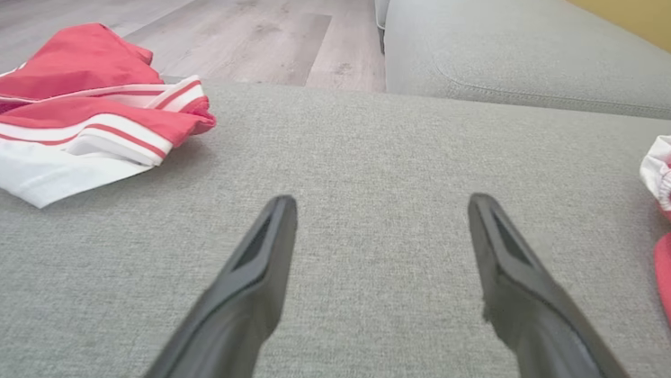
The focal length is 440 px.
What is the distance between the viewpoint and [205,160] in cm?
29.9

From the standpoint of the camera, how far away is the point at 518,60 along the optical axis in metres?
0.652

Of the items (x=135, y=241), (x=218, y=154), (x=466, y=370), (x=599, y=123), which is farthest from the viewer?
(x=599, y=123)

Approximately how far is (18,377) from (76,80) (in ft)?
0.762

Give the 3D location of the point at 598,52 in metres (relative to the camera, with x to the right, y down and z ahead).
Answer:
(0.448, -0.233, 0.700)

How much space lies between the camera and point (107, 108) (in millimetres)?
292

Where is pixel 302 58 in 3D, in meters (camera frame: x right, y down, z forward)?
(-0.122, -0.494, 1.678)

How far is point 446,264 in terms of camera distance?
0.226 m

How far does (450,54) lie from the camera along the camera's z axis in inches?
27.34

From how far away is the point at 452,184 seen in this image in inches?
11.20

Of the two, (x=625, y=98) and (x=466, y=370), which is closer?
(x=466, y=370)

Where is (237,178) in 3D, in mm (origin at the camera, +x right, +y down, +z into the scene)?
(-60, -7, 282)

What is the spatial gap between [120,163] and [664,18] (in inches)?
46.62

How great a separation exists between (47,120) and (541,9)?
103.4 centimetres

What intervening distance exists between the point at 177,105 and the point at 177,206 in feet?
0.260

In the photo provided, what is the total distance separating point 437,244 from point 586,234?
9.2 centimetres

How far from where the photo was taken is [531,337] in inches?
2.85

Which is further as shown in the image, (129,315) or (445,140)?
(445,140)

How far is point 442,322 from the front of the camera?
0.197 meters

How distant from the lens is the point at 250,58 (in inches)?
64.64

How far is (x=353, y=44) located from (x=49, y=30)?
3.874 ft

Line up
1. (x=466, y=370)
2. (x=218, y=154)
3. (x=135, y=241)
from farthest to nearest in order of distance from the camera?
(x=218, y=154) → (x=135, y=241) → (x=466, y=370)
